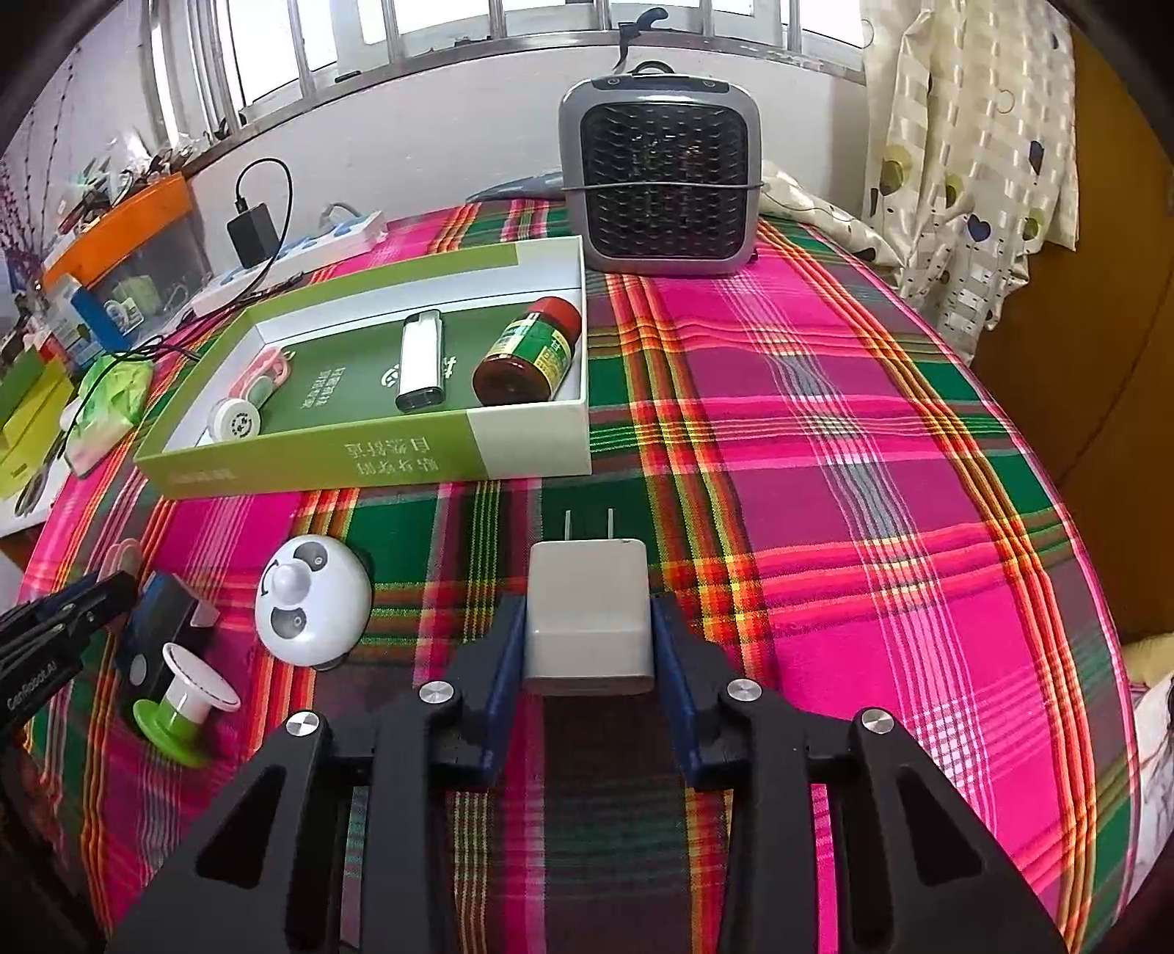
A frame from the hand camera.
Output the position of the white charger relative to the camera: x, y, z in centimetres, axes x forward, y left, z up.
11.0, -0.1, -3.0

Tell me the x, y and z of the round white gadget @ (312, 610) as seen from the camera, in centimetres, with x forward, y left, z up.
11.5, 8.2, -3.6

What are the camera-frame x, y, z coordinates of the grey heater, in centimetres? The axes are x forward, y left, z up.
19.3, -4.2, 18.1

